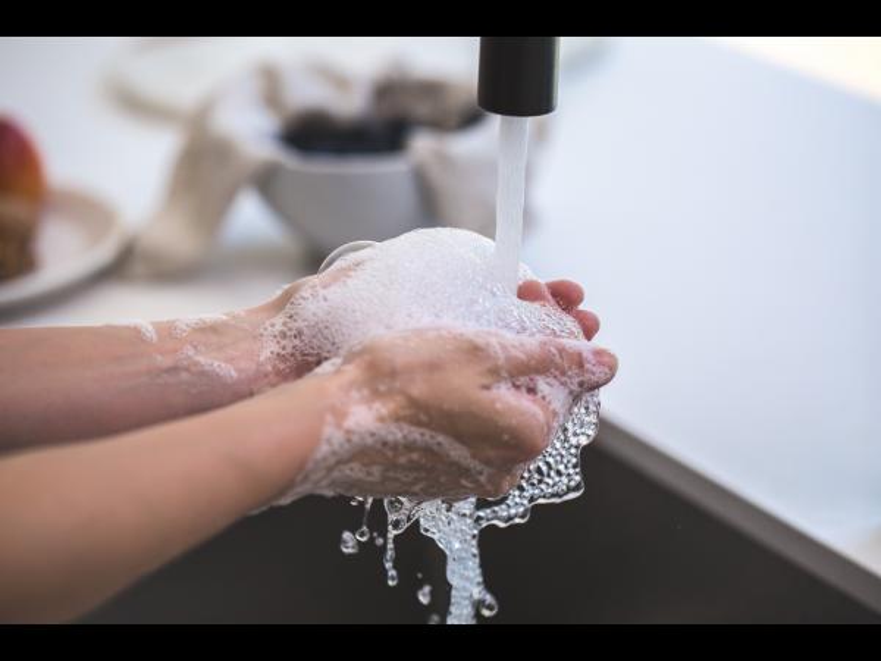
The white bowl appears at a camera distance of 112.3 centimeters.
